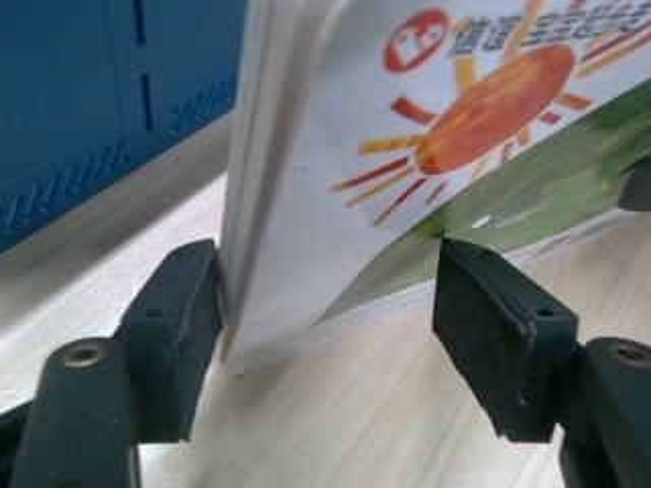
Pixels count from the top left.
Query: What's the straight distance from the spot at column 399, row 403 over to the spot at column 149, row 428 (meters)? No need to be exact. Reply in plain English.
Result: The spot at column 149, row 428 lies at a distance from the spot at column 399, row 403 of about 0.10 m.
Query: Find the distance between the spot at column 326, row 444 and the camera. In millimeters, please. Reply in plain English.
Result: The camera is separated from the spot at column 326, row 444 by 134 mm.
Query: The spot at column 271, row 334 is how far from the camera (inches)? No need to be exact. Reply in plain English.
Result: The depth of the spot at column 271, row 334 is 4 in.
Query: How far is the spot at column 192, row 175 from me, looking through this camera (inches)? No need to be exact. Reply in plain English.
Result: From the viewpoint of this photo, the spot at column 192, row 175 is 7 in away.
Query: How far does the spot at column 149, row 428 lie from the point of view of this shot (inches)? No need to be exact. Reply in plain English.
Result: The estimated depth of the spot at column 149, row 428 from the camera is 3 in.
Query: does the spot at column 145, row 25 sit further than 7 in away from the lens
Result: no
